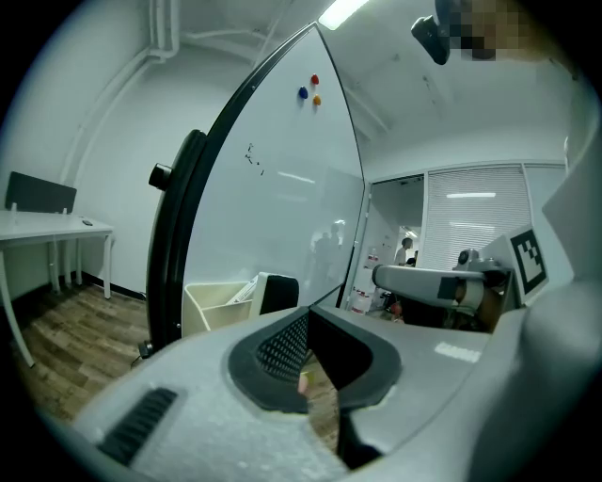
viewer distance to the spot at pixel column 324, row 257 = 22.1 in
real distance the spot at pixel column 205, row 273 to the spot at pixel column 257, row 185 = 5.7 in
depth reading for the spot at pixel column 220, row 280 = 7.1 in
range to the spot at pixel column 205, row 273 = 6.2 in
the spot at pixel column 348, row 127 or the spot at pixel column 257, row 185 nearer camera = the spot at pixel column 257, row 185
farther from lens, the spot at pixel column 331, row 181 or the spot at pixel column 198, row 263 = the spot at pixel column 331, row 181
